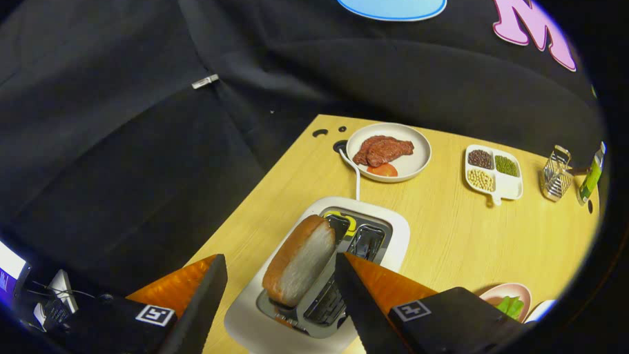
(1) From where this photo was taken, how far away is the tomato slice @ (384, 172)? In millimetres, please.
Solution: Estimated at 487 millimetres.
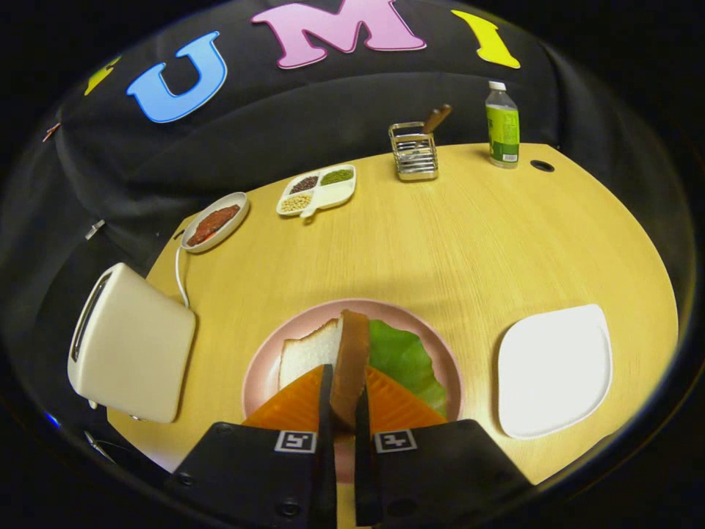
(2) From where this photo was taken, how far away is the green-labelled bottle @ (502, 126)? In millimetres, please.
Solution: Estimated at 286 millimetres.
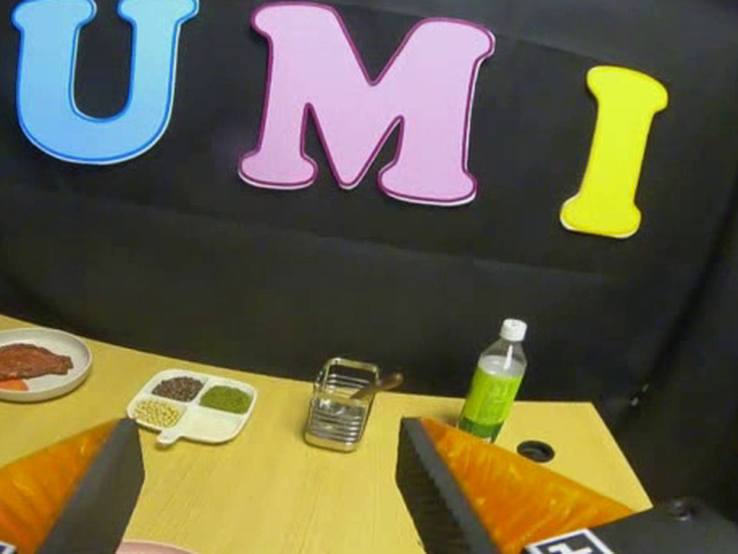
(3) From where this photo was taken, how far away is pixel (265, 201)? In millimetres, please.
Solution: Estimated at 784 millimetres.
